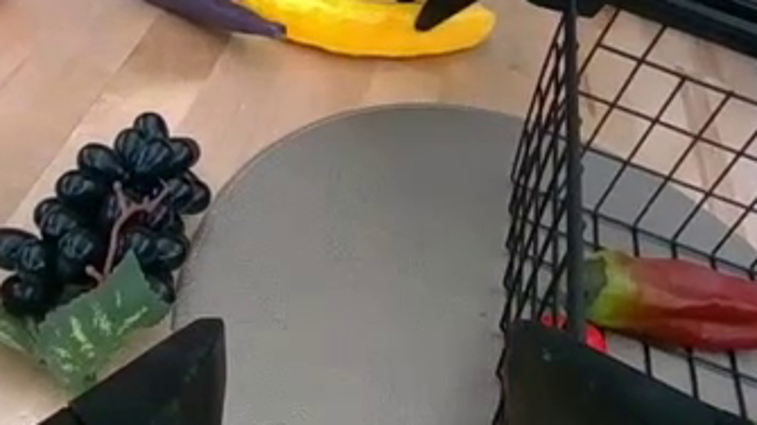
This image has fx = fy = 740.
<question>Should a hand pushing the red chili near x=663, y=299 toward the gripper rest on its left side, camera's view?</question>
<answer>no</answer>
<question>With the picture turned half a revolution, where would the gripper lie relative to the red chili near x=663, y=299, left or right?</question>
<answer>right</answer>
